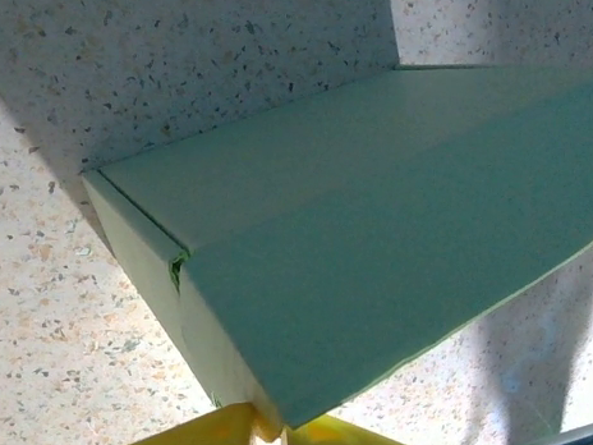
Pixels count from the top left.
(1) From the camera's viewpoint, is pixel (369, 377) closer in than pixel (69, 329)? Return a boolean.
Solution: True
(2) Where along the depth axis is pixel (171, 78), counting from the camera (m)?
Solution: Pixel (171, 78) lies at roughly 0.187 meters from the camera.
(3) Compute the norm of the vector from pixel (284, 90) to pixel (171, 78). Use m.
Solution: As the crow flies, pixel (284, 90) to pixel (171, 78) is 0.049 meters.
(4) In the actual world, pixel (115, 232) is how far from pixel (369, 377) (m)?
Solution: A string stretched from pixel (115, 232) to pixel (369, 377) would measure 0.106 meters.
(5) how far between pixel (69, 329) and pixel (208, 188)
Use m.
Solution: The distance of pixel (69, 329) from pixel (208, 188) is about 0.100 meters.
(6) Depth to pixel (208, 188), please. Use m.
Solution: The camera depth at pixel (208, 188) is 0.136 meters.
